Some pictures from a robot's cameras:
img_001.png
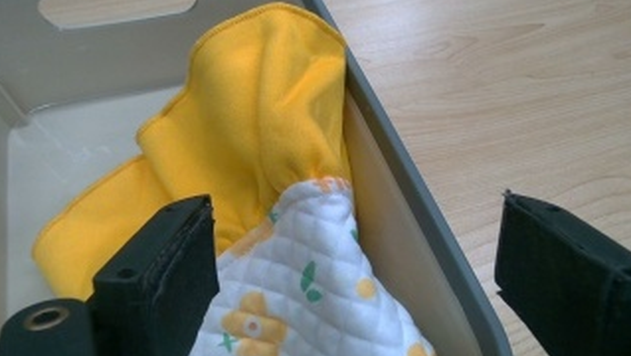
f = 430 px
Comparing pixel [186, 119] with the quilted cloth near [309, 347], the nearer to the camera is the quilted cloth near [309, 347].
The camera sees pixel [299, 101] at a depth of 6.3 in.
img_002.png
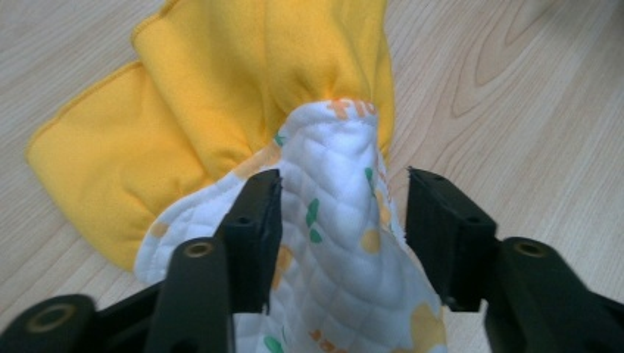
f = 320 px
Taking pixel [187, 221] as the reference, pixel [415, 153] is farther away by 2.1 in.
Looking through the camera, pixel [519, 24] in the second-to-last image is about 14.8 in away.
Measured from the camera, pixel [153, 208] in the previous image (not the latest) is 8.1 in away.
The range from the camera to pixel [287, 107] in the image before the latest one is 6.3 in.
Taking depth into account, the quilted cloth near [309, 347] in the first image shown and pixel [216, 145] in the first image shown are 3.6 in apart.
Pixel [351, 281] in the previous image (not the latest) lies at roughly 5.6 in from the camera.
